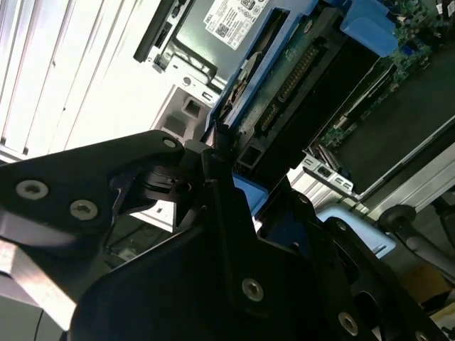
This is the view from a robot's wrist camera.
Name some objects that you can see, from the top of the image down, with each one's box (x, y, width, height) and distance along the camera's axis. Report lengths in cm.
1. light blue plastic part: [341, 0, 57, 57]; 9.2 cm
2. green circuit board: [320, 0, 121, 150]; 42.8 cm
3. light blue plastic part: [233, 174, 36, 42]; 12.4 cm
4. light blue plastic part: [317, 205, 79, 54]; 63.8 cm

